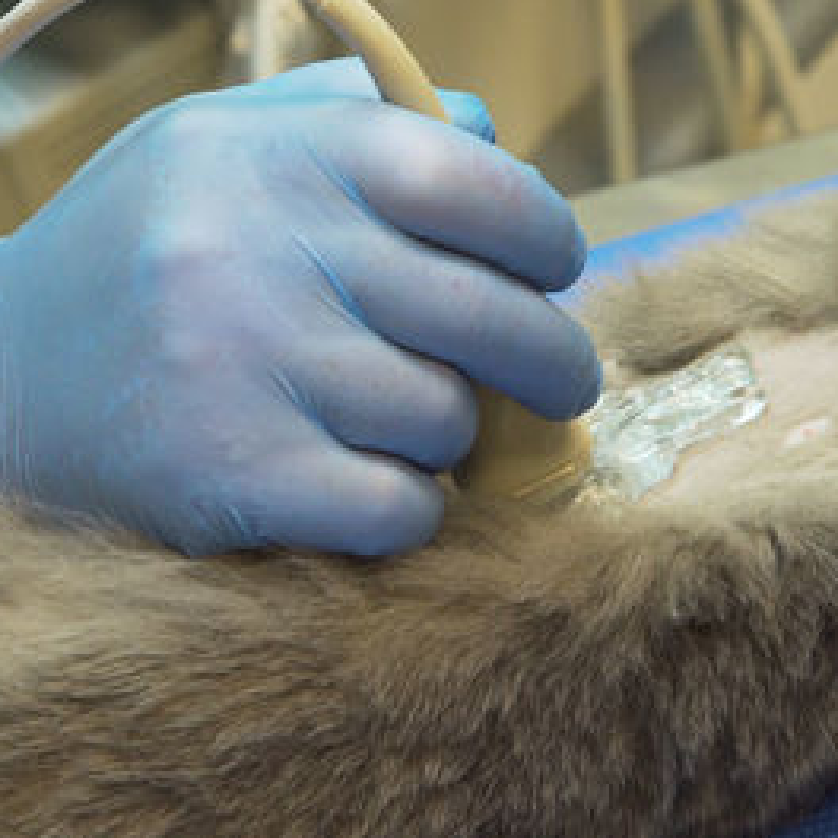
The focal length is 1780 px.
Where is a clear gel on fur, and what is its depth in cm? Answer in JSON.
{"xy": [668, 420], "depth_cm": 50.2}
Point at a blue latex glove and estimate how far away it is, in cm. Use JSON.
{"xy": [249, 322], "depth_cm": 44.0}
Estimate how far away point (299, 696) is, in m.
0.41
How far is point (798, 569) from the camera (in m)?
0.42
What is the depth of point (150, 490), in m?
0.44
